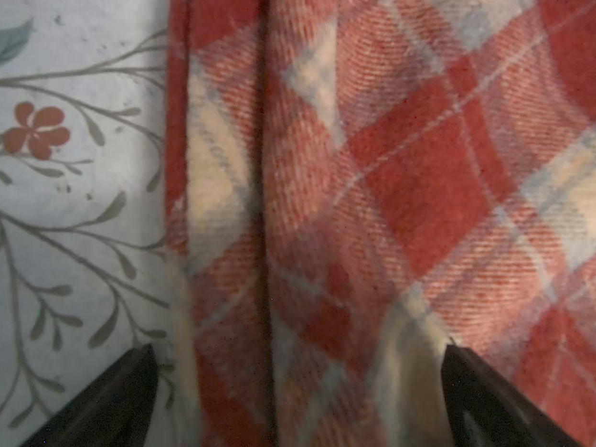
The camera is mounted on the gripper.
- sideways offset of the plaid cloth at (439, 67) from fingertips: right: 1.9 in
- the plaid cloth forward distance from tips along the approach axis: 1.9 in
